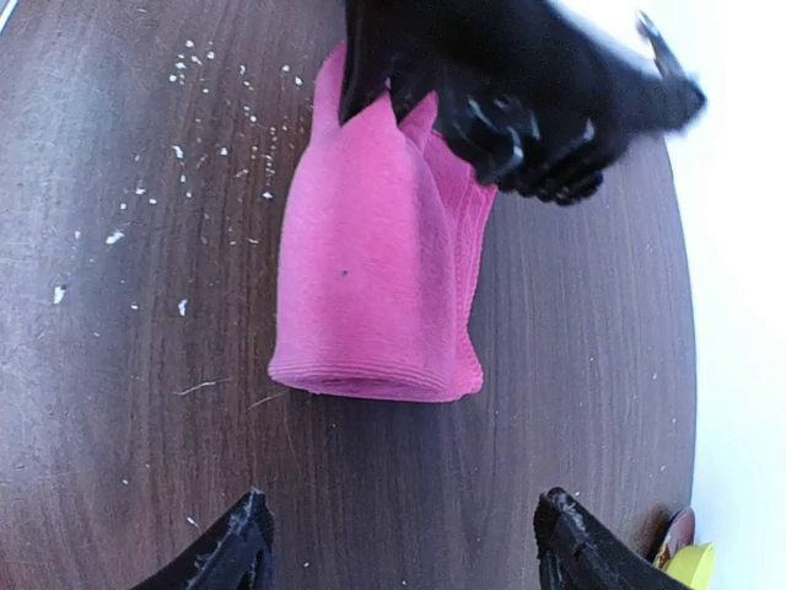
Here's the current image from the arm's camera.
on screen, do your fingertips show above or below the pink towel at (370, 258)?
Below.
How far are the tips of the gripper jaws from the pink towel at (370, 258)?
0.076 metres.
